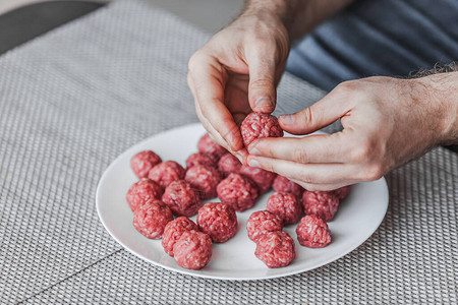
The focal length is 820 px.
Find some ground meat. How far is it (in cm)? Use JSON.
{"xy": [260, 127], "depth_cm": 75.6}
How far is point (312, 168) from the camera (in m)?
0.72
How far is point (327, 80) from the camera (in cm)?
103.9
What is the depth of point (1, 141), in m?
0.91
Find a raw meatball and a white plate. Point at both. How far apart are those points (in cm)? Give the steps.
Raw meatball: pixel (276, 249), depth ≈ 72.7 cm
White plate: pixel (238, 246), depth ≈ 76.4 cm
Gap across the image ≈ 3.3 cm
Depth gap = 76.4 − 72.7 = 3.7 cm
Total distance = √(gap across the image² + depth gap²) = √(3.3² + 3.7²) = 5.0 cm
